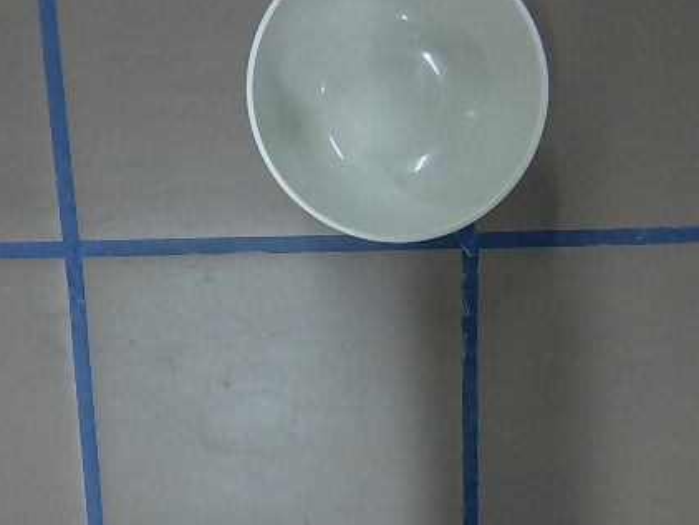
Q1. How far back from the lens is point column 454, row 459? I need it in millimetres. No need to be exact.
A1. 485

Q2. I'm wondering how far point column 626, row 280 is from point column 297, row 219. I need it in millimetres. No need to be exact.
A2. 205

Q3. Let me know whether point column 158, row 428 is farther from the camera than 220 millimetres. Reply YES or NO.
A3. YES

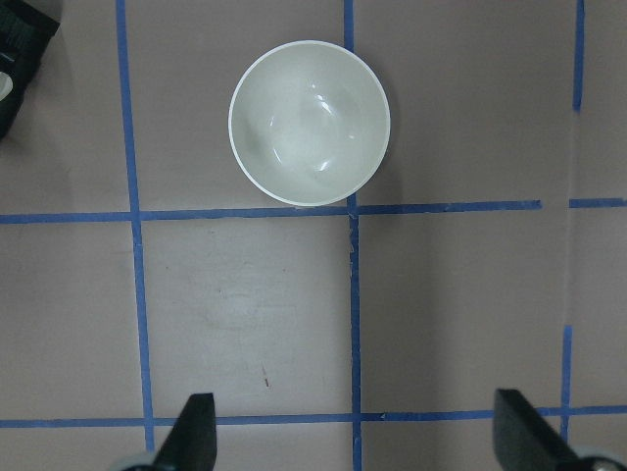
Q4. How far back from the lens is point column 385, row 102? I need it in millimetres. No need to be exact.
A4. 430

Q5. I'm wondering how far point column 542, row 359 is from point column 588, row 278. I need it in millimetres. No need to be exact.
A5. 105

Q6. Let me know whether point column 31, row 331 is farther from the camera than 370 millimetres. Reply YES or NO.
A6. YES

